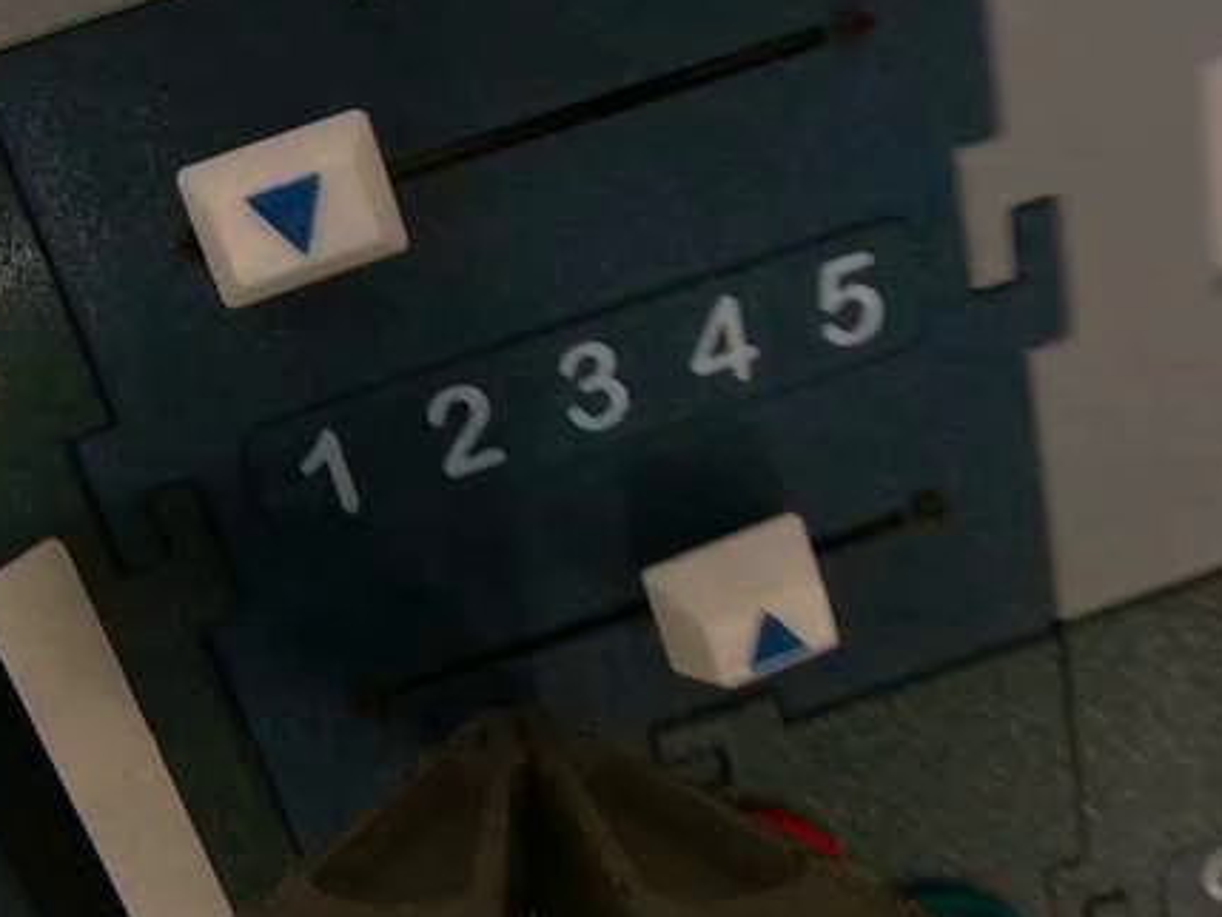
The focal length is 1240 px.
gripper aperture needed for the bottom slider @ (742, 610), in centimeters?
1.9 cm
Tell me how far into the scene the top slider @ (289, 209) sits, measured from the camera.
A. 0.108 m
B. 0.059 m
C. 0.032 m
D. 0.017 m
A. 0.108 m
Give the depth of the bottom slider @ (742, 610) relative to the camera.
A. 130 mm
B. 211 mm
A. 130 mm
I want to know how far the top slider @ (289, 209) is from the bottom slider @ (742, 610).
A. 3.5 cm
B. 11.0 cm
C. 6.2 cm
C. 6.2 cm
